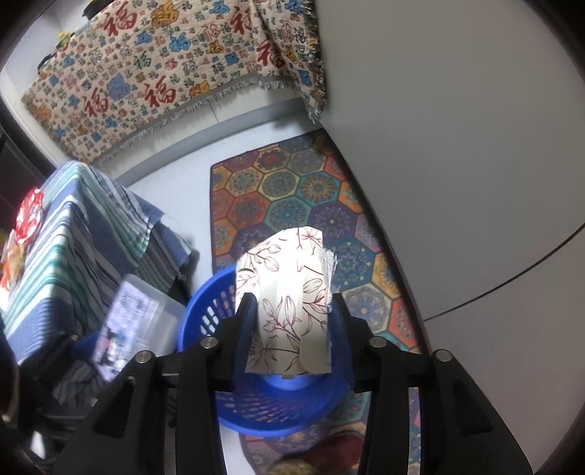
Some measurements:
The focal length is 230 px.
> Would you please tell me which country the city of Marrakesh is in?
It is in Morocco.
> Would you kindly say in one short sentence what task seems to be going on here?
A gripper seems to be putting an item into a container on the floor or taking it out.
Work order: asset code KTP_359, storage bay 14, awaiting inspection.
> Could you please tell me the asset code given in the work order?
It is KTP_359.
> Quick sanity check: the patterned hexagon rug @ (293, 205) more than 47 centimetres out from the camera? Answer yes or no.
yes
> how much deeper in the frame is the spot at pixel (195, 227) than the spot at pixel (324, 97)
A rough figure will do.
21 centimetres
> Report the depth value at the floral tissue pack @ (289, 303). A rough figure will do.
11 centimetres
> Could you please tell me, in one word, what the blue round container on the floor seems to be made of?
Plastic
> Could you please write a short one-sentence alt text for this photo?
A dark gripper holds a white item with a leafy print above a blue basin on a patterned floor covering.
